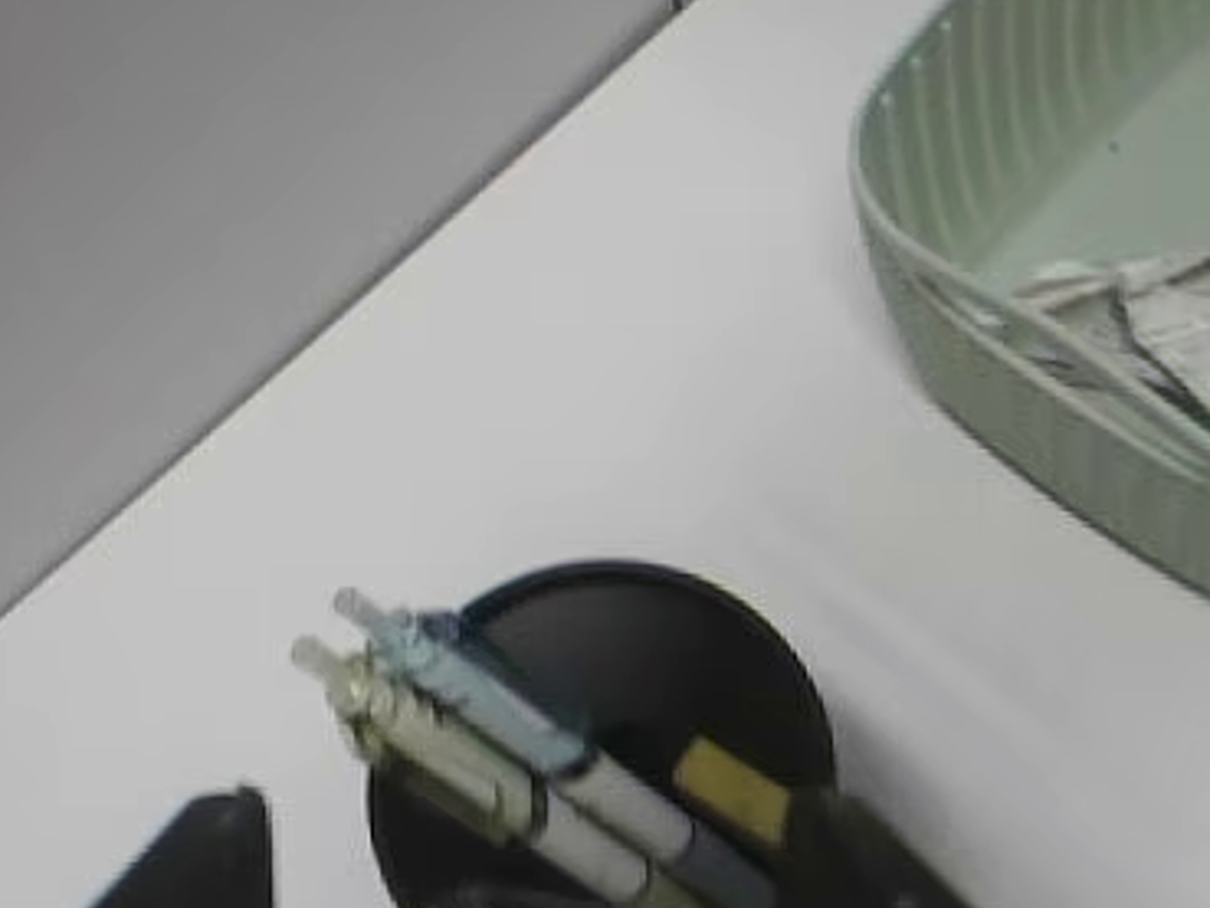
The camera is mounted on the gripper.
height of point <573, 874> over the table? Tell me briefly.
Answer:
Its height is 6.6 centimetres.
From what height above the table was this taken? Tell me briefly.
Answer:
It's 36.6 centimetres up.
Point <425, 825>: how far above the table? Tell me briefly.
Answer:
Its height is 9.0 centimetres.
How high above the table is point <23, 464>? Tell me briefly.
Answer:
It's 3.8 centimetres up.
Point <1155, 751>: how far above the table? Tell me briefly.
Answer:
It's 0.0 centimetres up.
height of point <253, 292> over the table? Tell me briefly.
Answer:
It's 3.0 centimetres up.
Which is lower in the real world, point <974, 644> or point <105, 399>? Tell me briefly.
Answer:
It's point <974, 644>.
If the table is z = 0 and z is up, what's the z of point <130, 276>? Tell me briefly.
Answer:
Its height is 6.5 centimetres.
